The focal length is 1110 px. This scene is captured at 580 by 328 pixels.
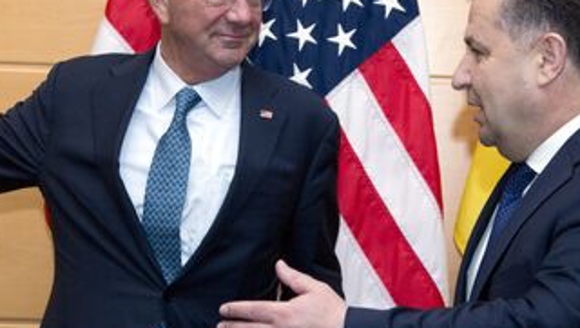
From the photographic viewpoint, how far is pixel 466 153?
286 centimetres

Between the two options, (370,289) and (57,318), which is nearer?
(57,318)

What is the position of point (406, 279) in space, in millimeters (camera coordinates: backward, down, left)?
(-2583, 268, -269)

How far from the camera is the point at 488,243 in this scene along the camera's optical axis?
172 cm

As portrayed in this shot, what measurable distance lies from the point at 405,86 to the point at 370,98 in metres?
0.09

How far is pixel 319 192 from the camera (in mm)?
2143

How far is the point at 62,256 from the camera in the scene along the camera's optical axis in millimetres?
2076

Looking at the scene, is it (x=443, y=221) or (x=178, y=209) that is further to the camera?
(x=443, y=221)

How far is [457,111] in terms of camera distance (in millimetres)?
2870

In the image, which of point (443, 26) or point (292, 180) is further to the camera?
point (443, 26)

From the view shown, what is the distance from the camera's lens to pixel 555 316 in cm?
145

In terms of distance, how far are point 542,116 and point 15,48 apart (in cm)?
152

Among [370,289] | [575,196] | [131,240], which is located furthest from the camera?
[370,289]

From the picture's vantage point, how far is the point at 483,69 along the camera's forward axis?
176 centimetres

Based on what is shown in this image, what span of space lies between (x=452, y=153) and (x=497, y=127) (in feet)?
3.58

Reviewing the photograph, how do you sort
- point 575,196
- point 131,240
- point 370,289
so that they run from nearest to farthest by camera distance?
1. point 575,196
2. point 131,240
3. point 370,289

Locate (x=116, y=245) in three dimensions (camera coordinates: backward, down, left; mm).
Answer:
(-2005, 149, 315)

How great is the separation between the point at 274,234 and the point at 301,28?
700mm

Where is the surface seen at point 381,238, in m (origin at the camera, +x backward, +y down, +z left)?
(-2.58, 0.17, -0.21)

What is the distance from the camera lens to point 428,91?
2625 mm

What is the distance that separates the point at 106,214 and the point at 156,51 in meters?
0.40

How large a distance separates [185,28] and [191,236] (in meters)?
0.42

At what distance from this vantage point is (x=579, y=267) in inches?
57.8
